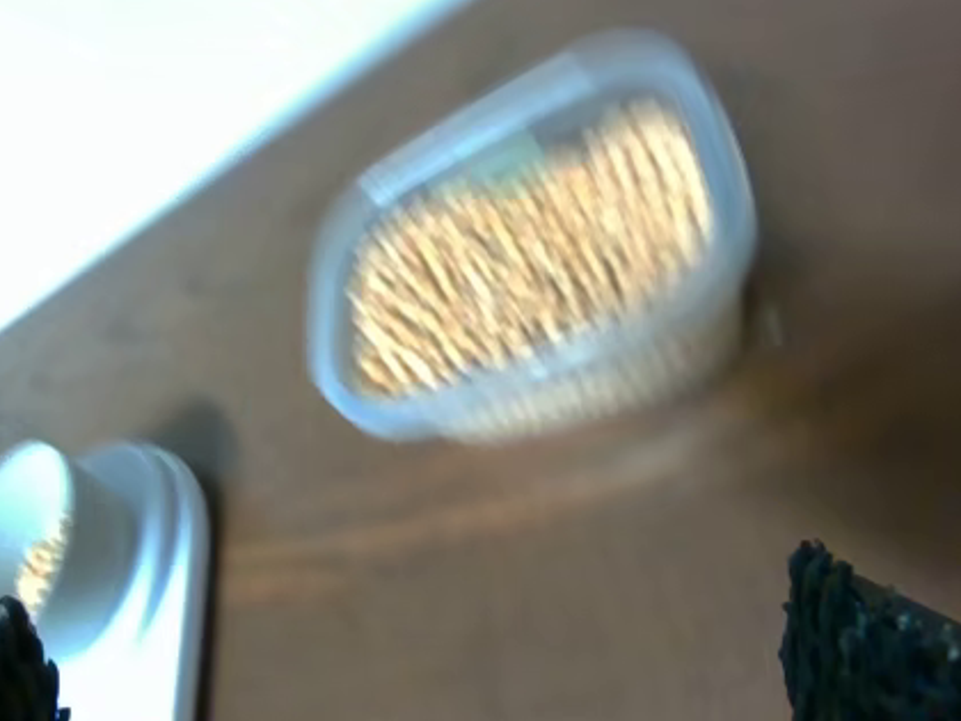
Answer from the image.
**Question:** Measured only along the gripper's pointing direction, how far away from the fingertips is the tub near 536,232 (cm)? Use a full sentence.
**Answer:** The tub near 536,232 lies ahead of the gripper tips, along the gripper axis, by 21.5 centimetres.

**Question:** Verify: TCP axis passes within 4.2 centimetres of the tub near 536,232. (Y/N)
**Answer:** N

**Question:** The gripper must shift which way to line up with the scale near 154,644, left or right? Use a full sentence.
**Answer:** With the gripper as reference, the scale near 154,644 sits to the left.

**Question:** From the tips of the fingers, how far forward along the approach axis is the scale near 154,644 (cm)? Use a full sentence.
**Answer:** Along the tool axis, the scale near 154,644 sits beyond the tool tip by 20.3 centimetres.

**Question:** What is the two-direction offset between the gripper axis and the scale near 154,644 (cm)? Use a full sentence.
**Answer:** The in-plane displacement from the gripper axis to the scale near 154,644 amounts to 11.7 centimetres to the left and 19.2 centimetres down.

